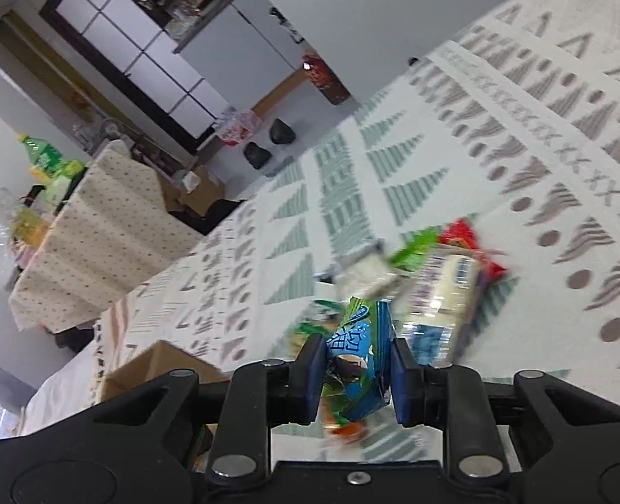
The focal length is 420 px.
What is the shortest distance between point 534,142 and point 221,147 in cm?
284.9

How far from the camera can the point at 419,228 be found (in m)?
0.375

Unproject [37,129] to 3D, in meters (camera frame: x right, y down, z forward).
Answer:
(-1.289, -0.548, 1.602)

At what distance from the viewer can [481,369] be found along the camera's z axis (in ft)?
0.808

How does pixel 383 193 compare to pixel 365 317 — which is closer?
pixel 365 317

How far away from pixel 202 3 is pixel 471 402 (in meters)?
2.994

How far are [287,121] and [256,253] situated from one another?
6.165 feet

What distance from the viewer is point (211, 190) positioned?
2.185 m

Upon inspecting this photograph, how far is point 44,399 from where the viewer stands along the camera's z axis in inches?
41.11

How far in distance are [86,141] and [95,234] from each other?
234.6 centimetres

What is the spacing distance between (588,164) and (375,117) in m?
0.344

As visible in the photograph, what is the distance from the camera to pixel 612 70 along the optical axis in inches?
11.37

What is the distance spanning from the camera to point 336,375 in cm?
13.2

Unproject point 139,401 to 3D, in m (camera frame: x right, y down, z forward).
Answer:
(-0.038, 0.032, 0.082)

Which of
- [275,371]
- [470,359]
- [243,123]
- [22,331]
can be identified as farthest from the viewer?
[243,123]

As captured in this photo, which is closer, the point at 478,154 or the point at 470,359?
the point at 470,359

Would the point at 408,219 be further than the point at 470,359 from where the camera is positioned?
Yes

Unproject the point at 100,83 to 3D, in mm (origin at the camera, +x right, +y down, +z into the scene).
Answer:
(-1764, -1355, 2968)

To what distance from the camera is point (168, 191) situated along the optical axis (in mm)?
2313

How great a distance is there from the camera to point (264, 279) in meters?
0.525

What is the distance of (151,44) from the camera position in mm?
2843

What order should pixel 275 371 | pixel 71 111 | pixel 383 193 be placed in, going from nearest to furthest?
pixel 275 371
pixel 383 193
pixel 71 111

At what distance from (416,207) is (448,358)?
186 mm
